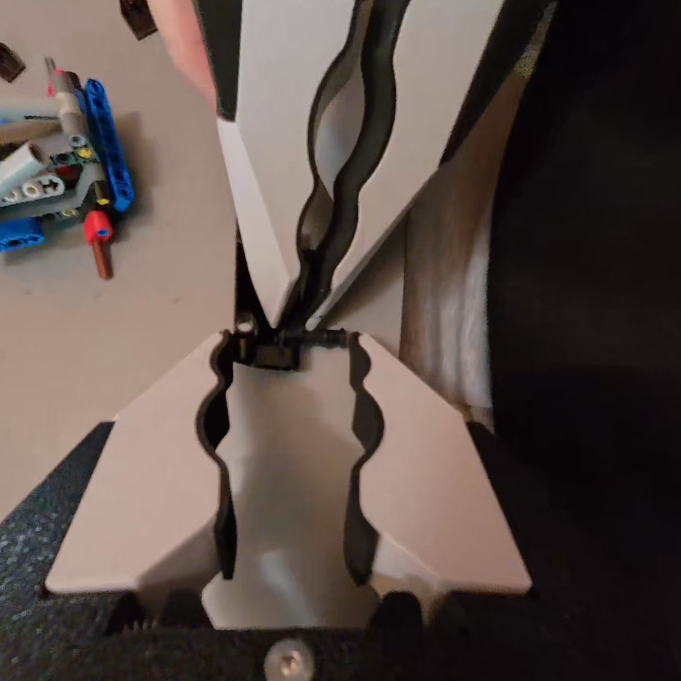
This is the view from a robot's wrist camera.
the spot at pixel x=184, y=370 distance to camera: 4.2 in
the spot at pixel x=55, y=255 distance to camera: 6.8 in
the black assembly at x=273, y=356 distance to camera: 5.7 in
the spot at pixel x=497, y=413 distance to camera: 6.3 in
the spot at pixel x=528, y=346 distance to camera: 6.0 in
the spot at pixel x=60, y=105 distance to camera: 5.7 in
